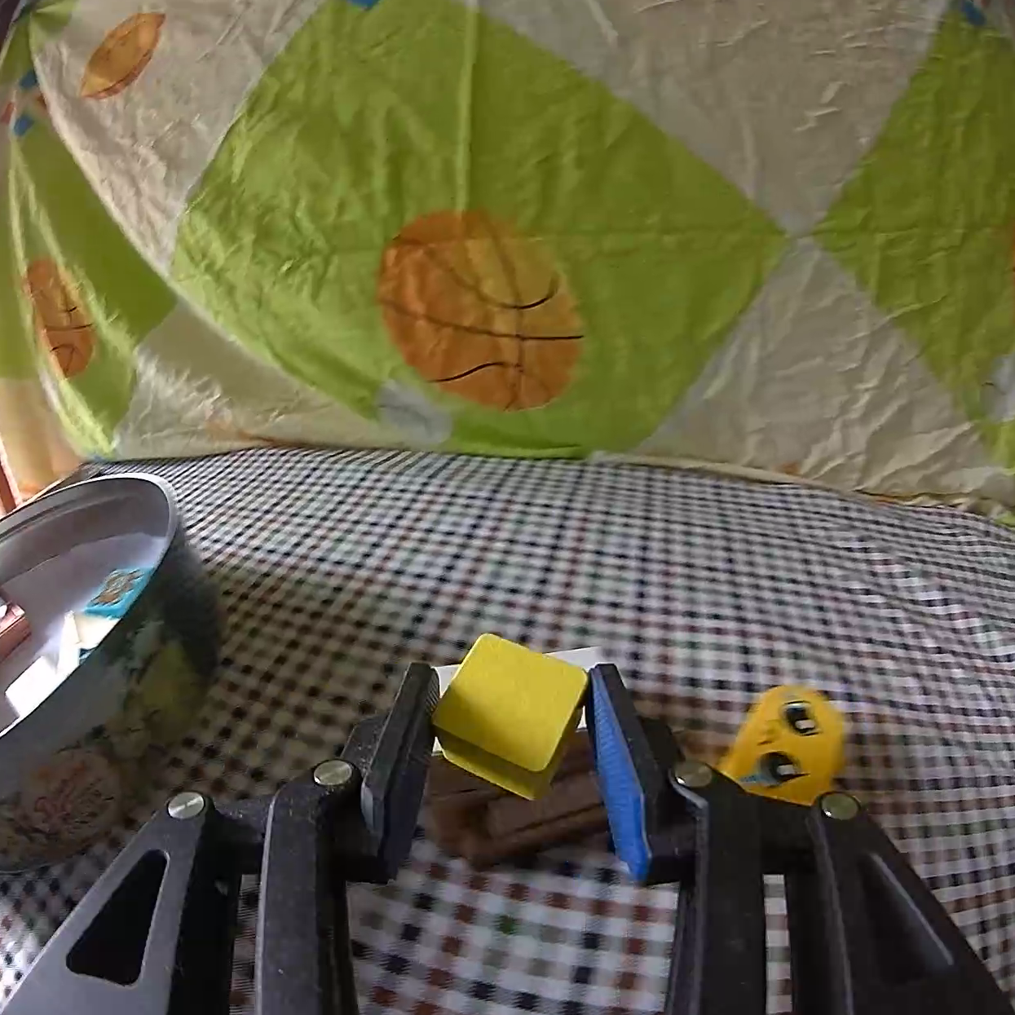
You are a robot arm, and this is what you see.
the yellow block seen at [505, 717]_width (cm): 2.9
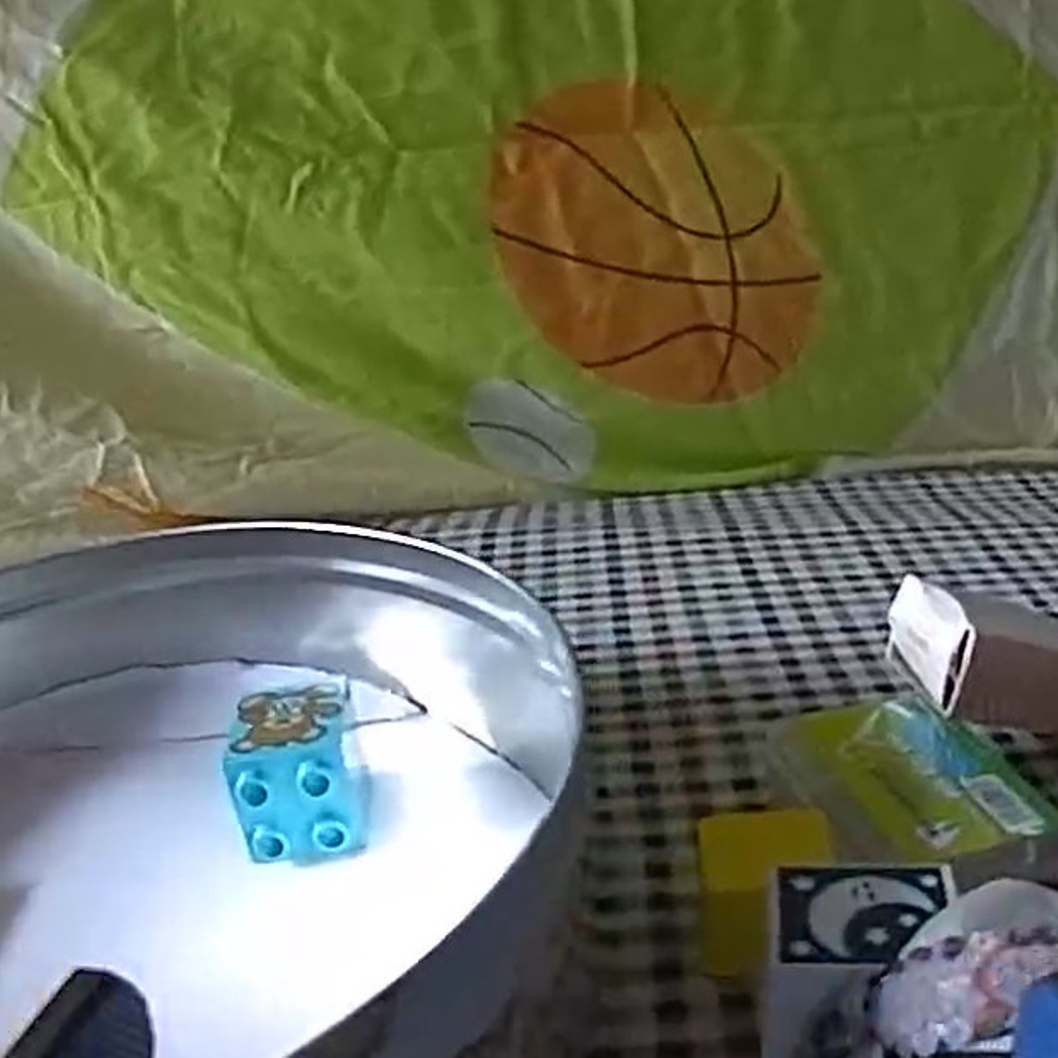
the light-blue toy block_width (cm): 3.3
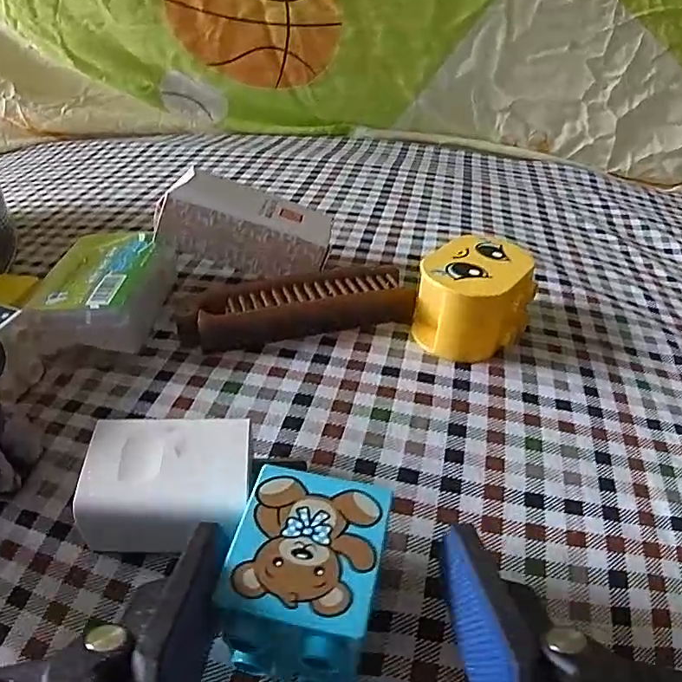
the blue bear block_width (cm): 3.1
